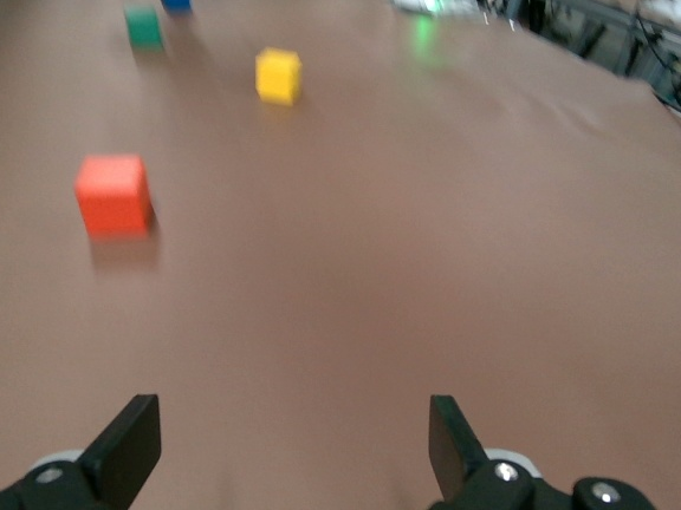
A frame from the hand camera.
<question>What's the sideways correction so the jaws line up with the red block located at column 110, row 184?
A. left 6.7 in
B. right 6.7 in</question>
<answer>A. left 6.7 in</answer>
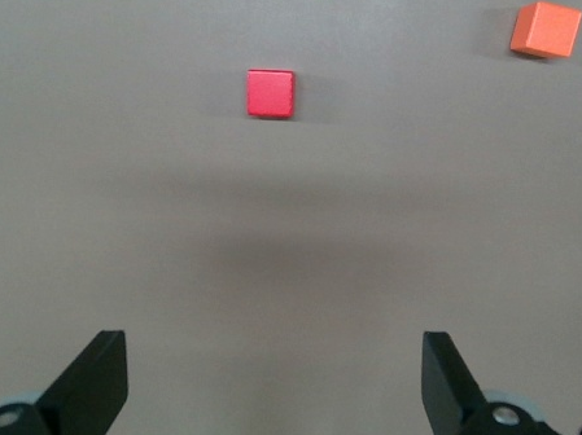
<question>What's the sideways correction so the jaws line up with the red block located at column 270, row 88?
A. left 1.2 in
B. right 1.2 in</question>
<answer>A. left 1.2 in</answer>
